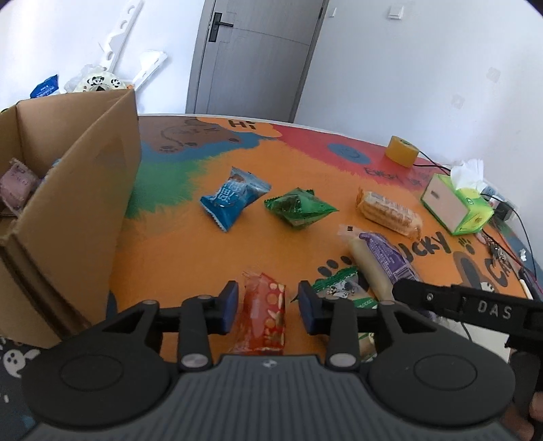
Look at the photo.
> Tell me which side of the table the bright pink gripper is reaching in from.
The gripper is black, not bright pink, and it reaches in from the bottom of the view.
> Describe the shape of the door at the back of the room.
The door is a tall, flat rectangle.
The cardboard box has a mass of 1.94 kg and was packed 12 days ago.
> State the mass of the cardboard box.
1.94 kg
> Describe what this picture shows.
A black gripper reaches over a colorfully patterned table scattered with small packets, with a cardboard box on the left and a grey door in the background.
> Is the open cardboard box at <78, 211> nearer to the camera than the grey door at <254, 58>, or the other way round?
open cardboard box
